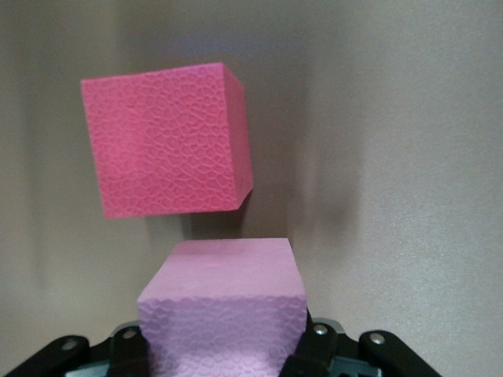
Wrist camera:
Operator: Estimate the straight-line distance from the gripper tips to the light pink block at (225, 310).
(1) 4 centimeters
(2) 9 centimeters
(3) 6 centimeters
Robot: 3
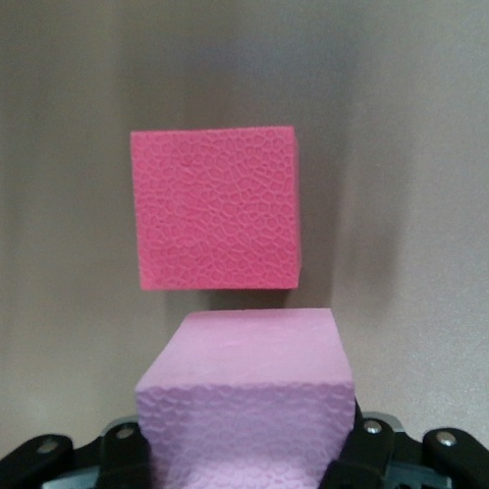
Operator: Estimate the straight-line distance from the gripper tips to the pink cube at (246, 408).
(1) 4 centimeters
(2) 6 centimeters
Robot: 2
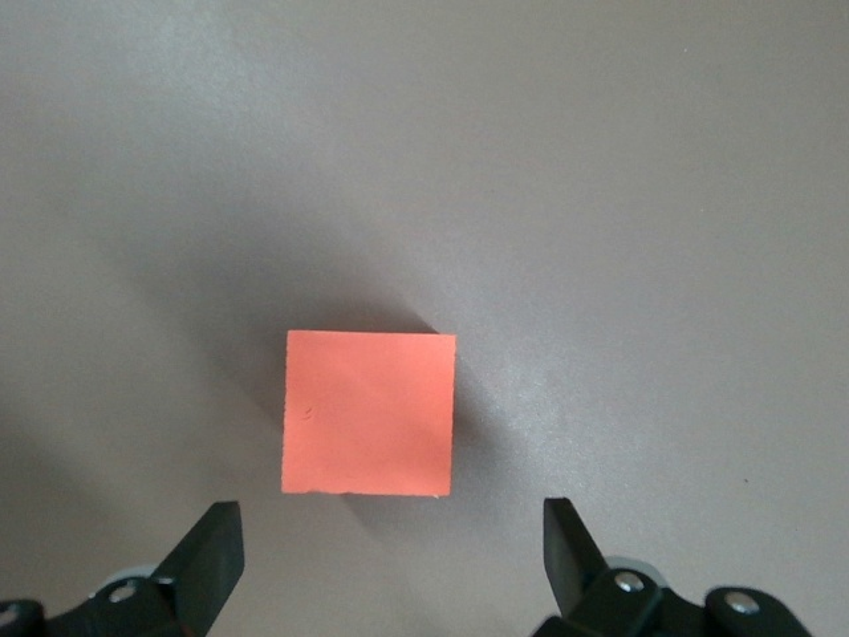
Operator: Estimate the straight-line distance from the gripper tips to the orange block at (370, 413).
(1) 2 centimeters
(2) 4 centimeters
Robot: 2
